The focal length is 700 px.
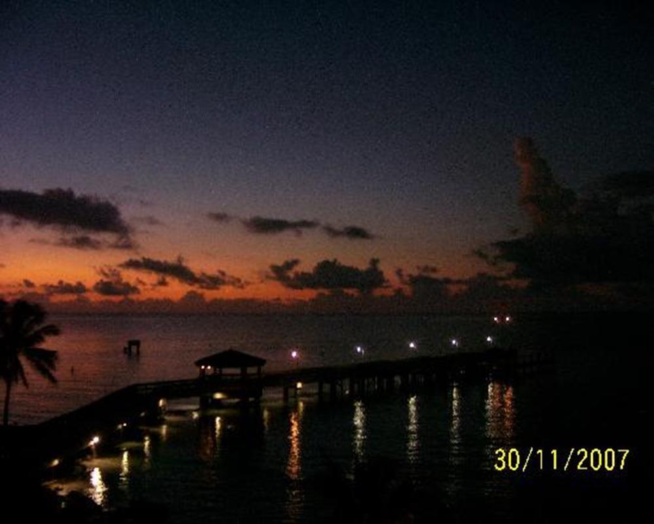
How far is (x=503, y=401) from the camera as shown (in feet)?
202

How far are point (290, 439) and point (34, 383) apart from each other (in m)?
45.0

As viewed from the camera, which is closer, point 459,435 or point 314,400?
point 459,435

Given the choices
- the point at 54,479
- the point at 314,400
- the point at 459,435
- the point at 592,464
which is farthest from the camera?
the point at 314,400

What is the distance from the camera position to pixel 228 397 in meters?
53.3

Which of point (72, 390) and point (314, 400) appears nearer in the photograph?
point (314, 400)

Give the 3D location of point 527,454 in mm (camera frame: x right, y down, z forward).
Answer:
(11395, 10949, 39906)

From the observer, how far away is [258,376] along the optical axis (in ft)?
176

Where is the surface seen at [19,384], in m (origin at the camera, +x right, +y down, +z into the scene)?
(-32.63, 13.00, 74.44)

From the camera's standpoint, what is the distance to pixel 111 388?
78.1 metres

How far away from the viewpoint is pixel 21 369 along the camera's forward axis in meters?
35.3

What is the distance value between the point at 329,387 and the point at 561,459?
119 feet

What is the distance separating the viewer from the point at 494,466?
36469 millimetres

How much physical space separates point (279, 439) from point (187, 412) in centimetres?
1085

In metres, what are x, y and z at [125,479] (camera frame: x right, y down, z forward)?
(-9.27, 9.99, 32.34)

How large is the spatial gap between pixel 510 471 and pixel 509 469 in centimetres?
51

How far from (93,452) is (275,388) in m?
35.0

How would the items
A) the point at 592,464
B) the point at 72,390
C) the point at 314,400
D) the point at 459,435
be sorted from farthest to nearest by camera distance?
the point at 72,390
the point at 314,400
the point at 459,435
the point at 592,464

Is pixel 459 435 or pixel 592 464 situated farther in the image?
pixel 459 435

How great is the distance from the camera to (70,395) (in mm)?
70125

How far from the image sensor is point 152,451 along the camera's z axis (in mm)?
37938

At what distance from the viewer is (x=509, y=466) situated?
3688cm

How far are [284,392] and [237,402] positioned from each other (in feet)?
16.4
